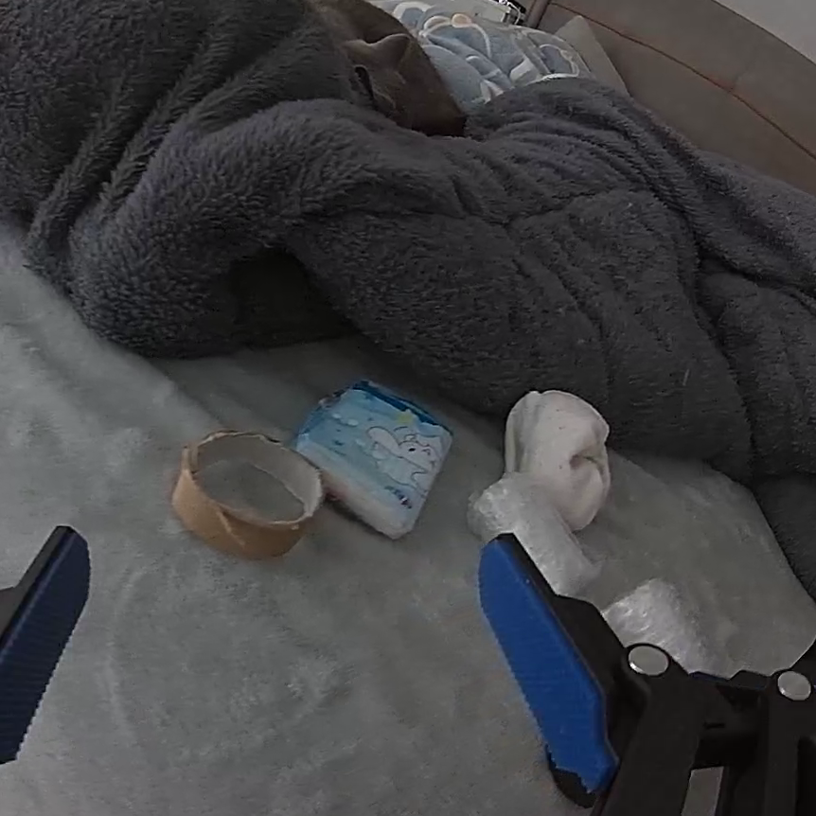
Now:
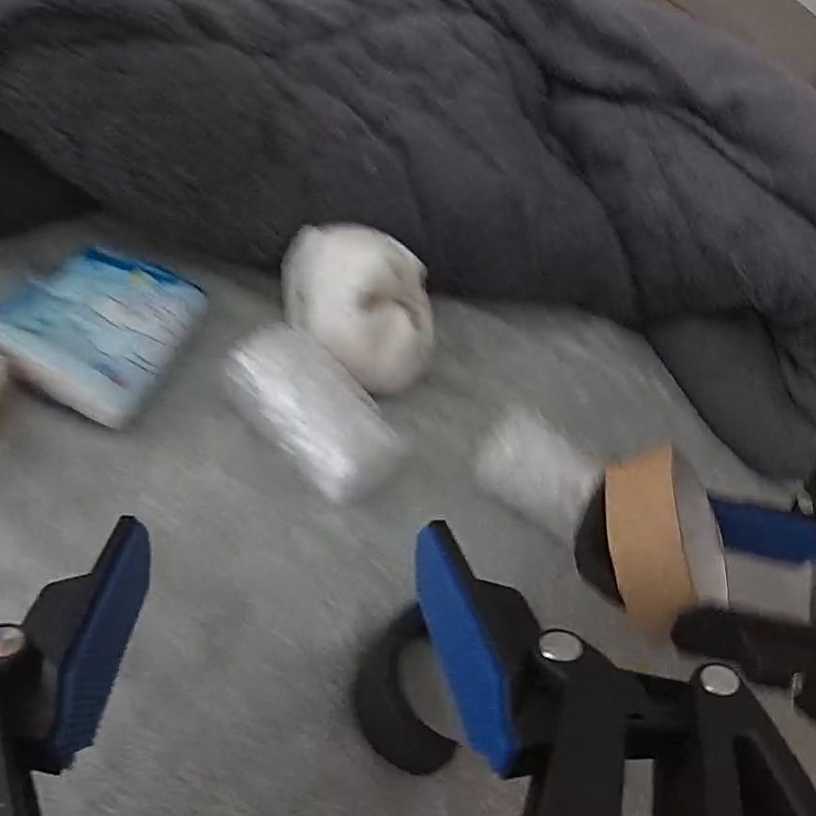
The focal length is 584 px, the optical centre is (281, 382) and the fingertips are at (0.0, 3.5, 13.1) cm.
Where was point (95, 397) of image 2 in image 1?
[389, 514]
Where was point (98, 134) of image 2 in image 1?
[402, 296]
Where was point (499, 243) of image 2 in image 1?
[659, 409]
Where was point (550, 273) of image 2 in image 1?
[693, 436]
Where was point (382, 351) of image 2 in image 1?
[581, 499]
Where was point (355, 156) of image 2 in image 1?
[568, 330]
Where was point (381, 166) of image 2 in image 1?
[586, 339]
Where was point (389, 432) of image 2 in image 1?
[586, 563]
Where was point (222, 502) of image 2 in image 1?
[466, 604]
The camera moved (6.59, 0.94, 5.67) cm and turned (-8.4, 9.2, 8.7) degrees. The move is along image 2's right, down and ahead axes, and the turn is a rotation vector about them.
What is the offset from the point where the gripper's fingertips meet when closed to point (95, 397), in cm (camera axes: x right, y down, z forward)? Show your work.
Same point in image 1: (389, 514)
Lens distortion: small
Without the rotation = (389, 514) rotated by (8.4, -9.2, -8.7) degrees = (305, 415)
Parallax in x = 305 − 95 = 210 px
Pixels from centre = 305 − 281 = 24 px
Depth = (focal length × move right − pixels from centre × move ahead) / parallax = (584 × 6.59 − 24 × 5.67) / 210 = (3848.56 − 136.08) / 210 = 3712.48 / 210 = 17.7 cm
Right of the camera ≈ -5.9 cm
Down from the camera ≈ 0.5 cm
Offset = (right, down, depth) − fingertips = (-5.9, 0.5, 17.7) − (0.0, 3.5, 13.1) = (-5.9, -3.0, 4.6) cm
Between the fingers? no
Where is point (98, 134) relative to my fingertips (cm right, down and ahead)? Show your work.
Same point in image 1: (402, 296)
Lens distortion: too large to triangulate
Estimated depth ≈ 18.0 cm
Right of the camera ≈ -6.3 cm
Down from the camera ≈ -8.5 cm
Offset = (right, down, depth) − fingertips = (-6.3, -8.5, 18.0) − (0.0, 3.5, 13.1) = (-6.3, -12.0, 4.9) cm
Between the fingers? no
